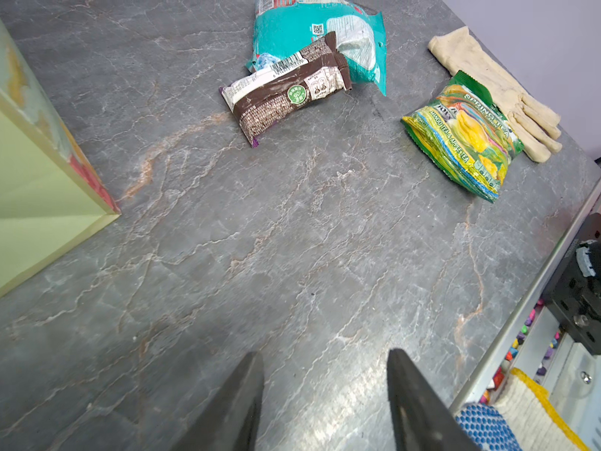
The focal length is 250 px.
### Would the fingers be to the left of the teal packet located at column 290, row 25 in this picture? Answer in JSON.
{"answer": false}

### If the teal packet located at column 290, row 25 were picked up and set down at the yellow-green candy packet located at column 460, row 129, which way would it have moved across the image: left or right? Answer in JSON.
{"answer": "right"}

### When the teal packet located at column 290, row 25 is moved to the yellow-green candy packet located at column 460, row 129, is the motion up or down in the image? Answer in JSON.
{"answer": "down"}

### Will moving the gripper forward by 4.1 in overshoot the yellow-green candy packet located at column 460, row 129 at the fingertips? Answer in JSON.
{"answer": false}

